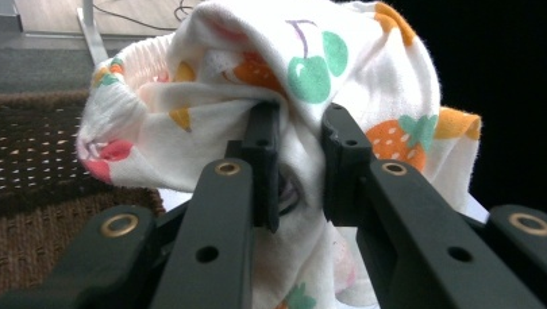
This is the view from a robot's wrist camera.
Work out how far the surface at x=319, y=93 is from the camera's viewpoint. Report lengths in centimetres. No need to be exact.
About 10 cm.
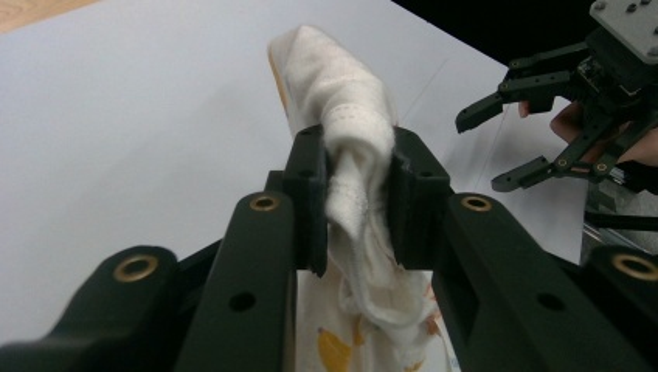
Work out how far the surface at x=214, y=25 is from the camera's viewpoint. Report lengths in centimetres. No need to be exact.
About 34 cm.
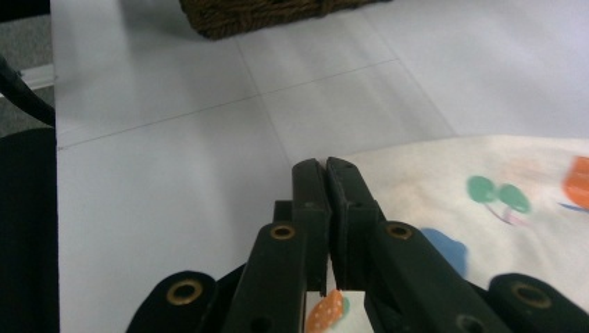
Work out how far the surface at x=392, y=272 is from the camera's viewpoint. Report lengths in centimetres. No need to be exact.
About 6 cm.
